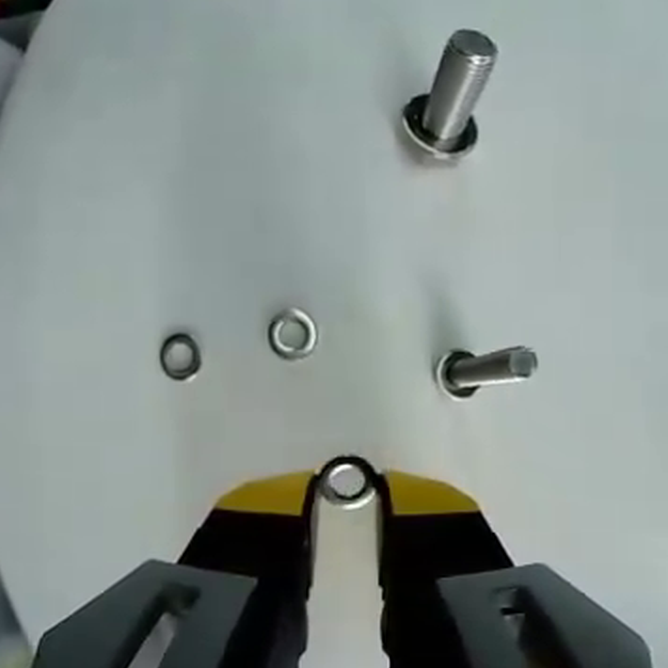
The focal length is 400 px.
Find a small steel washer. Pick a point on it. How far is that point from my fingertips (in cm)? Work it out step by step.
Where the fingertips would meet: at (343, 481), depth ≈ 12.5 cm
Small steel washer: at (290, 318), depth ≈ 15.6 cm
Forward = object depth - fingertip depth = 15.6 - 12.5 = 3.1 cm
Right of the fingertips ≈ -2.0 cm
Down from the fingertips ≈ -5.4 cm
Distance = √(forward² + right² + down²) = √(3.1² + (-2.0)² + (-5.4)²) = 6.5 cm
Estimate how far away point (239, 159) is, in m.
0.173
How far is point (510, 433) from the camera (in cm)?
14.6
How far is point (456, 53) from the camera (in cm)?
11.7
